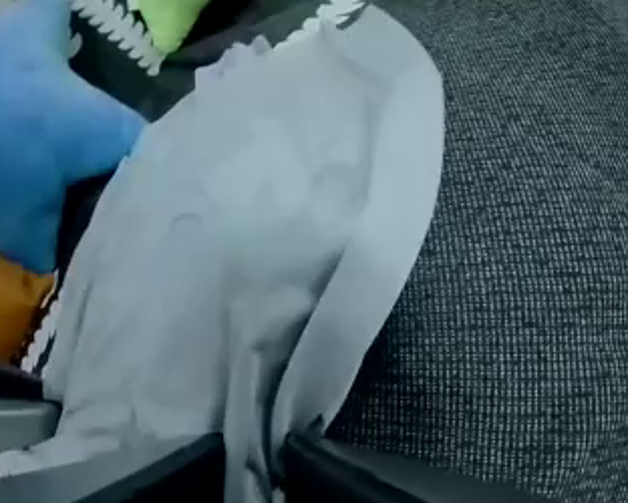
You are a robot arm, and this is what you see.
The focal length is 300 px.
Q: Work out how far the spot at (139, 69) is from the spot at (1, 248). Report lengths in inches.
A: 11.9in
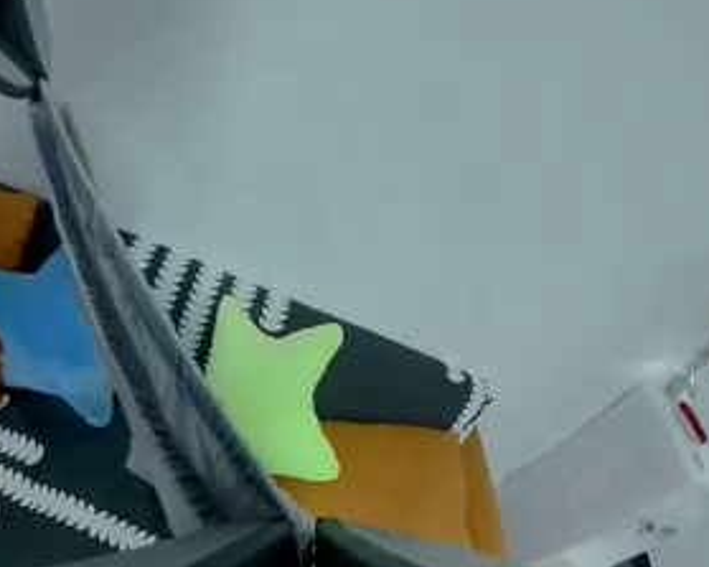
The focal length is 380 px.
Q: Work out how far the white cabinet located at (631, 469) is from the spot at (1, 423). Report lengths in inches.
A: 55.9in
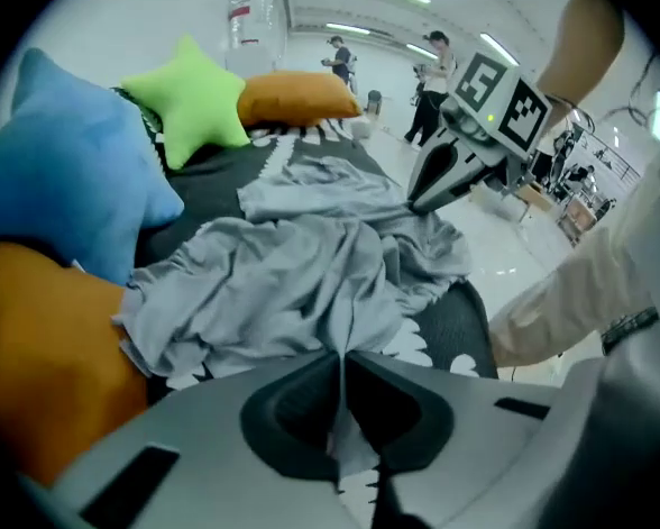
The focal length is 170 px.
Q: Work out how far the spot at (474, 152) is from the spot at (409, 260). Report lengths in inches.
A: 6.0in
